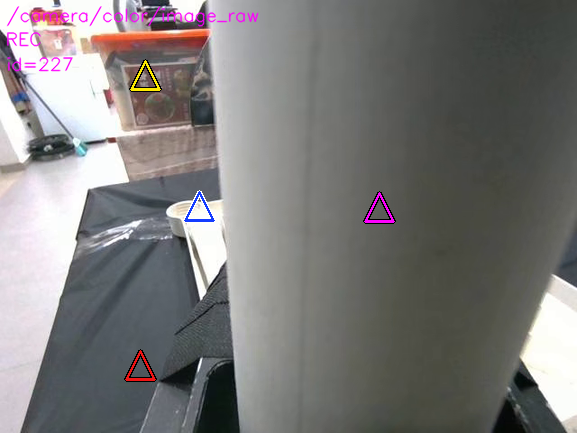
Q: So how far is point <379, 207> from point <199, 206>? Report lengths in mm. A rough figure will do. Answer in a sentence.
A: Point <199, 206> lies at a distance from point <379, 207> of about 547mm.
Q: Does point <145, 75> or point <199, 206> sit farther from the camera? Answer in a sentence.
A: Of point <145, 75> and point <199, 206>, the one farther from the camera is point <145, 75>.
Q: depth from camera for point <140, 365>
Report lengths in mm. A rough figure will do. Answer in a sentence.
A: From the lens, point <140, 365> is about 352mm away.
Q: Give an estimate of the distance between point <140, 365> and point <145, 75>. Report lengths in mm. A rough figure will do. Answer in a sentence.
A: In the real scene, point <140, 365> and point <145, 75> are separated by 997mm, point to point.
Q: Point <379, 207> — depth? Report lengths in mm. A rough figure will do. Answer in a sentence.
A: The distance between the lens and point <379, 207> is 42mm.
